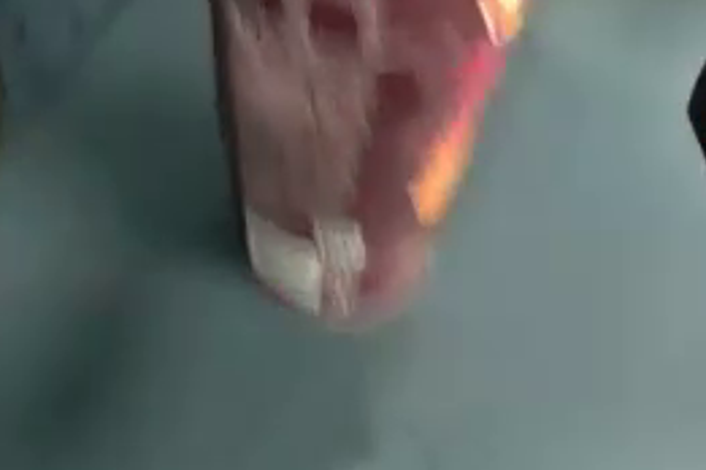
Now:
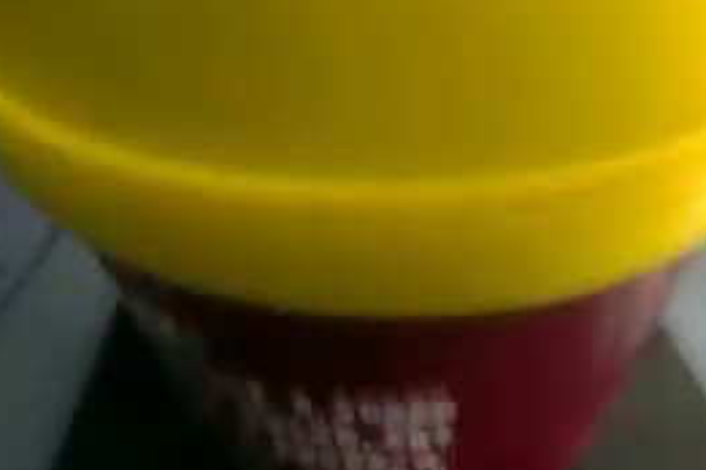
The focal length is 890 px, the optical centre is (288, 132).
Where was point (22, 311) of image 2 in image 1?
[100, 54]
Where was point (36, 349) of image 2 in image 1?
[111, 78]
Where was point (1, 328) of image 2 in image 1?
[84, 64]
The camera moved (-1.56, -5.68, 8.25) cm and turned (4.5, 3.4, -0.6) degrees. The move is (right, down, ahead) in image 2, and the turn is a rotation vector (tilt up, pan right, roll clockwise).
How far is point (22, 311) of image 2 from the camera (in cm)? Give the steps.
In image 1: (100, 54)
Lens distortion: small
With the camera's turn undone = (100, 54) rotated by (-4.5, -3.4, 0.6) degrees = (45, 121)
Disparity in y = 121 - 311 = -190 px
Pixels from centre = 121 - 132 = -11 px
Depth = (focal length * move down - pixels from centre * move ahead) / disparity = (890 * (-5.68) - (-11) * 8.25) / (-190) = (-5055.2 - (-90.75)) / (-190) = -4964.45 / (-190) = 26.1 cm
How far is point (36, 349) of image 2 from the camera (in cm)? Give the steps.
In image 1: (111, 78)
Lens distortion: small
With the camera's turn undone = (111, 78) rotated by (-4.5, -3.4, 0.6) degrees = (56, 146)
Disparity in y = 146 - 349 = -203 px
Pixels from centre = 146 - 132 = 14 px
Depth = (focal length * move down - pixels from centre * move ahead) / disparity = (890 * (-5.68) - 14 * 8.25) / (-203) = (-5055.2 - 115.5) / (-203) = -5170.7 / (-203) = 25.5 cm
